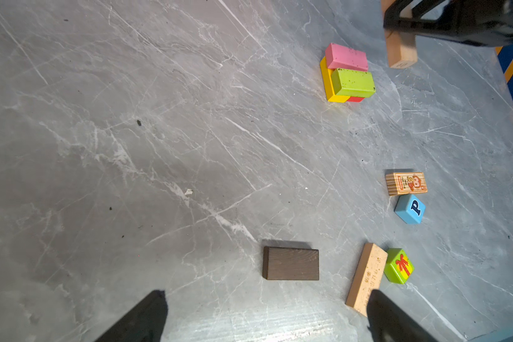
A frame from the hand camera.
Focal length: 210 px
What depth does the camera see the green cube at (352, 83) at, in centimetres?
28.3cm
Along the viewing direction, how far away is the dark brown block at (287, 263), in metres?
0.217m
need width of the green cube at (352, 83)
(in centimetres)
3.4cm
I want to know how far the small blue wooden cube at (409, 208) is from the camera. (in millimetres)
283mm
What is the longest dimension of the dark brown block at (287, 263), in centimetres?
6.1cm
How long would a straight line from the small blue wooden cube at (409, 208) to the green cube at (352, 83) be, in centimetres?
17.7cm
